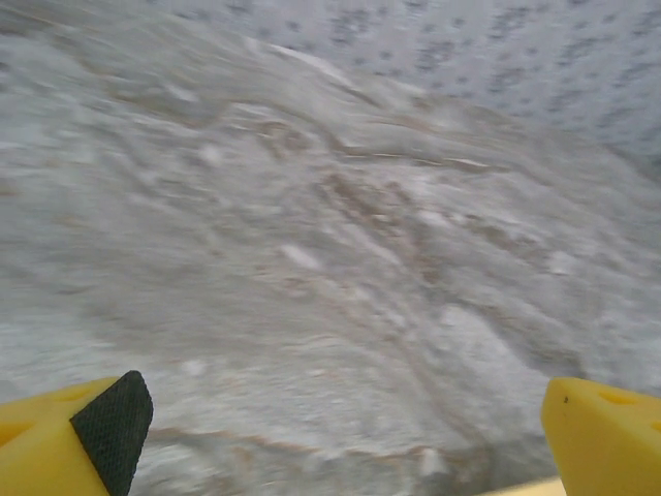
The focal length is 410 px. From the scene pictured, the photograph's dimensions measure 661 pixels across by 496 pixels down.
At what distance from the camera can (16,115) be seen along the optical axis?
0.927 ft

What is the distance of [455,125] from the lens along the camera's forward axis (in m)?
0.500

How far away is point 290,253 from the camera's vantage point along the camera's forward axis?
32.0cm

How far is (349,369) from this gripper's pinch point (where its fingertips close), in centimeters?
20.9

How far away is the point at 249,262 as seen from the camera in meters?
0.303

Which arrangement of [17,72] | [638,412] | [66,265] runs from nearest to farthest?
1. [638,412]
2. [66,265]
3. [17,72]

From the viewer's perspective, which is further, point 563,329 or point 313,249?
point 563,329

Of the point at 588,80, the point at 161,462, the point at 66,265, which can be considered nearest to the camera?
the point at 161,462

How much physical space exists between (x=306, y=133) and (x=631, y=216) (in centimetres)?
49.5

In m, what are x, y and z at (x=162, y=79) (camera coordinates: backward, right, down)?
(-0.350, -0.151, -0.148)

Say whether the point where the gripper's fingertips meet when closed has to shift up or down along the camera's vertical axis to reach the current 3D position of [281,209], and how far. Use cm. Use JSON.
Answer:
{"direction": "up", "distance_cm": 6.8}

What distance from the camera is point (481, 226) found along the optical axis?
43.0 cm

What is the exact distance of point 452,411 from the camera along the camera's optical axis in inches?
12.33

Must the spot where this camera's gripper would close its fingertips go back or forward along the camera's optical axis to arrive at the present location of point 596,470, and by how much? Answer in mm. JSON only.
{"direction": "back", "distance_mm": 18}

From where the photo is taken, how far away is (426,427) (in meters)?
0.298

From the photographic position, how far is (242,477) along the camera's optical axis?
23.6 centimetres

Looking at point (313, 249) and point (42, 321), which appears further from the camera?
point (313, 249)

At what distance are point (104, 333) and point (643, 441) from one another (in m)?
0.260

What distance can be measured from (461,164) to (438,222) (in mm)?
102

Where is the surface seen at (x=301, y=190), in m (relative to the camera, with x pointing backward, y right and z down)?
(-0.354, -0.030, -0.050)

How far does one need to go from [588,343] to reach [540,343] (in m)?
0.069

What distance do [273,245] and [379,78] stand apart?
27.7 centimetres

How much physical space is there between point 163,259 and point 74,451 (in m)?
0.221

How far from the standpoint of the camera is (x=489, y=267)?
40.5 cm

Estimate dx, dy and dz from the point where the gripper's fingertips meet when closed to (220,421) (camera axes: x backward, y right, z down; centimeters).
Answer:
(-15.3, -7.1, 7.0)

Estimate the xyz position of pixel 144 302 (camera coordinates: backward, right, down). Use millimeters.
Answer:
(-260, -123, 35)

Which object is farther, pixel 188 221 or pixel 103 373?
pixel 188 221
